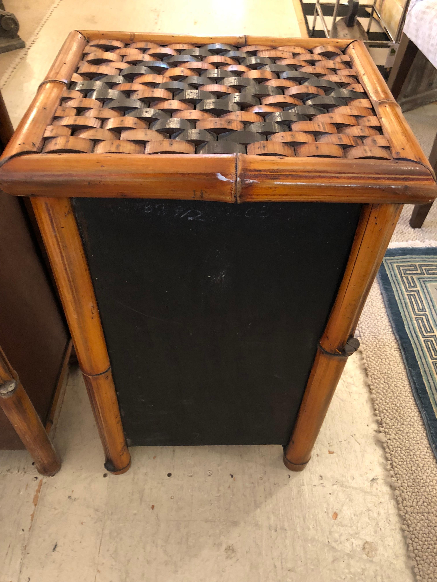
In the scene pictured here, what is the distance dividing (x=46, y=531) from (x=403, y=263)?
4.33 ft

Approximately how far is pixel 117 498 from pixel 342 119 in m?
0.91

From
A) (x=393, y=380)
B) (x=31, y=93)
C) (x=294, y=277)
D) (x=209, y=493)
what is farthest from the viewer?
(x=31, y=93)

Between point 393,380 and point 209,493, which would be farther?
point 393,380

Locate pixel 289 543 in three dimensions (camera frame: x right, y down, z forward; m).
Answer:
(0.15, 0.54, 0.98)

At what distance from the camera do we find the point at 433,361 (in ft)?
4.30

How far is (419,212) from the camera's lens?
1655 mm

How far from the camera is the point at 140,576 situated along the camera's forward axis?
0.94 metres

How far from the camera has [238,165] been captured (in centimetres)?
57

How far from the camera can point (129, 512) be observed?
1.02m

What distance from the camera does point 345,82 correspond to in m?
0.81

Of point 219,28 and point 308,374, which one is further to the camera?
point 219,28

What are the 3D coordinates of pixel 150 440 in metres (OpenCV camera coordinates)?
(-0.15, 0.34, 1.03)

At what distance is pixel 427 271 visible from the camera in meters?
1.55

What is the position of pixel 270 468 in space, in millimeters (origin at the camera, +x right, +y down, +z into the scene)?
(126, 426, 1100)

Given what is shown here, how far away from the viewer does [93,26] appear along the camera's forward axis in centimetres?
259

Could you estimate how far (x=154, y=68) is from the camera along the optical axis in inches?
33.0

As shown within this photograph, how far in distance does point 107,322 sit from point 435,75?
2.09 meters

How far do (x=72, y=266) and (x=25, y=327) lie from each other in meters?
0.34

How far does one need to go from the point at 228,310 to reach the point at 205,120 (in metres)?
0.30

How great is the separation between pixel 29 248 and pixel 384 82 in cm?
76

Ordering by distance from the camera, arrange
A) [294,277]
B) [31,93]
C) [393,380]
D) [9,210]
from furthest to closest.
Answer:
1. [31,93]
2. [393,380]
3. [9,210]
4. [294,277]

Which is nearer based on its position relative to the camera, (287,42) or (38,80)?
(287,42)
